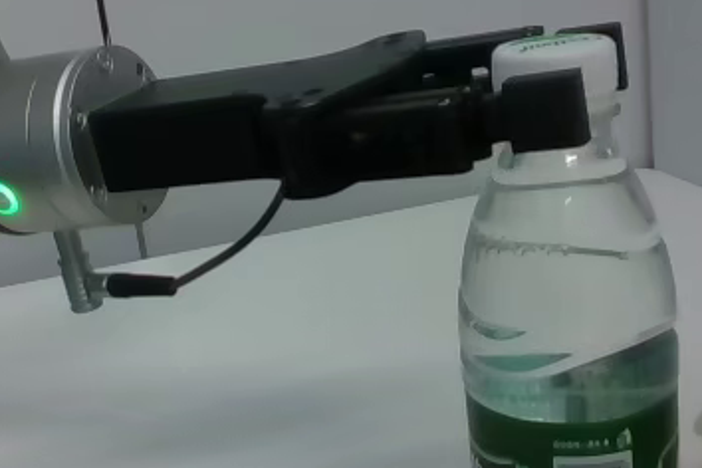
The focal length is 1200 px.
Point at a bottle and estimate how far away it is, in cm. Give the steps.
Pixel: (566, 296)
Endpoints: (467, 391), (677, 388)
Span in pixels = sqrt((677 - 467)^2 + (391 - 388)^2) = 210 px
True span ≈ 5.7 cm
Distance from the camera = focal length * true span / span in pixels = 1200 * 5.7 / 210 = 32.6 cm
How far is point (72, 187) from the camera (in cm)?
36.3
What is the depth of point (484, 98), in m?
0.309
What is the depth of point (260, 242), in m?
0.768
